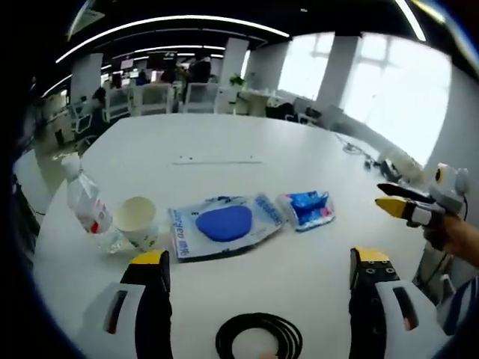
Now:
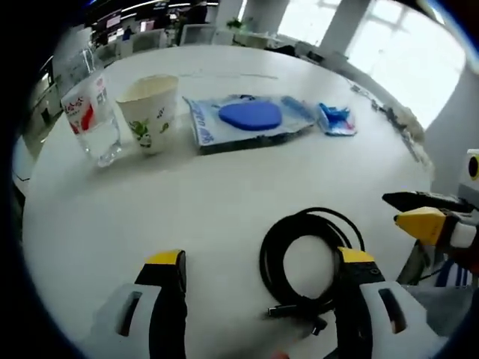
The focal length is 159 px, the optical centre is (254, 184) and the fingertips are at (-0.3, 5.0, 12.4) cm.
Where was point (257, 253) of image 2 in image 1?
[215, 337]
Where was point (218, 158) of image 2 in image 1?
[194, 268]
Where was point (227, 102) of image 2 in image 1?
[205, 207]
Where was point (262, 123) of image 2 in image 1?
[231, 233]
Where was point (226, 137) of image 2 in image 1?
[199, 250]
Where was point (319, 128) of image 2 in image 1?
[291, 225]
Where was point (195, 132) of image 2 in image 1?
[175, 245]
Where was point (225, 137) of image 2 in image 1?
[199, 250]
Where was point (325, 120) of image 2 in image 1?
[295, 219]
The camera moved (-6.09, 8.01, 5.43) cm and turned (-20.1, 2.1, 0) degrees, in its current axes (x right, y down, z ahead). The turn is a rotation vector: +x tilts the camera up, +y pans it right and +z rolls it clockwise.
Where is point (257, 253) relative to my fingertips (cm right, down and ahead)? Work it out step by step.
Same point in image 1: (215, 337)
Lens distortion: too large to triangulate
Estimated depth ≈ 13.5 cm
Right of the camera ≈ 0.3 cm
Down from the camera ≈ 6.3 cm
From the fingertips = (right, down, depth) - fingertips = (0.3, 6.3, 13.5) - (-0.3, 5.0, 12.4) = (0.6, 1.3, 1.1) cm
Would the fingertips close on that exact spot? maybe
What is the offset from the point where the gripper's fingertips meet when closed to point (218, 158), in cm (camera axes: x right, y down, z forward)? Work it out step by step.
Same point in image 1: (194, 268)
Lens distortion: too large to triangulate
Estimated depth ≈ 18.3 cm
Right of the camera = (x - centre x) * depth / focal length = (218 - 254) * 18.3 / 159 = -4.1 cm
Down from the camera = (y - centre y) * depth / focal length = (158 - 184) * 18.3 / 159 = -3.0 cm
From the fingertips = (right, down, depth) - fingertips = (-4.1, -3.0, 18.3) - (-0.3, 5.0, 12.4) = (-3.8, -8.0, 5.9) cm
Would the fingertips close on that exact spot? no
